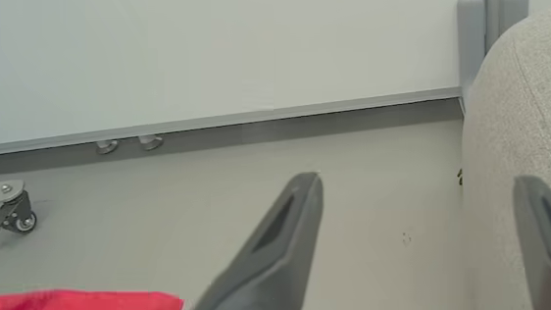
> What's the z-distance of the surface at <248, 60> from the camera?
A. 146.5 cm
B. 78.4 cm
B
> What's the z-distance of the surface at <520, 90> from the camera?
A. 62.5 cm
B. 31.7 cm
C. 122.9 cm
D. 241.9 cm
B
> What's the z-distance of the surface at <274, 238> from the camera?
A. 6.2 cm
B. 9.4 cm
B
> What's the z-distance of the surface at <204, 140> from the camera?
A. 29.0 cm
B. 52.5 cm
C. 172.8 cm
D. 95.2 cm
D
